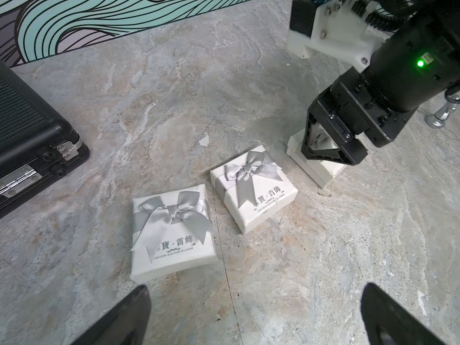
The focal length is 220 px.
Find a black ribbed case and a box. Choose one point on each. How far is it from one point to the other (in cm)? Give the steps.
Black ribbed case: pixel (13, 135), depth: about 22.0 cm
Box: pixel (273, 192), depth: about 24.1 cm
Gap across the image: about 27.4 cm
Depth gap = 24.1 - 22.0 = 2.1 cm
Total distance = sqrt(gap across the image^2 + depth gap^2) = sqrt(27.4^2 + 2.1^2) = 27.5 cm
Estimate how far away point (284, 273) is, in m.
0.234
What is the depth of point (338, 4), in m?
0.182
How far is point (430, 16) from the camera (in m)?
0.137
